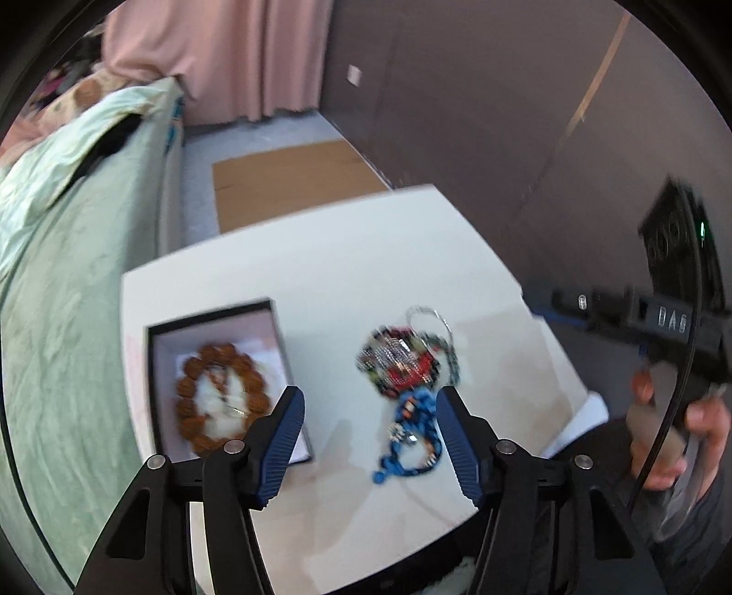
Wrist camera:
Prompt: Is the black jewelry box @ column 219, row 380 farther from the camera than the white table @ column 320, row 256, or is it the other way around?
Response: white table

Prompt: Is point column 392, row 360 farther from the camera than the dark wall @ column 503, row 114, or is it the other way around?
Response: dark wall @ column 503, row 114

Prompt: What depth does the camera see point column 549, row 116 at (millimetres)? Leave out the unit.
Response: 411

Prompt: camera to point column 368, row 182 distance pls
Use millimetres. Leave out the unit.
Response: 1090

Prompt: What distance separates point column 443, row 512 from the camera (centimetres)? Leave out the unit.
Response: 18.8

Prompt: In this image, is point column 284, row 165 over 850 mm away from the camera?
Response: yes

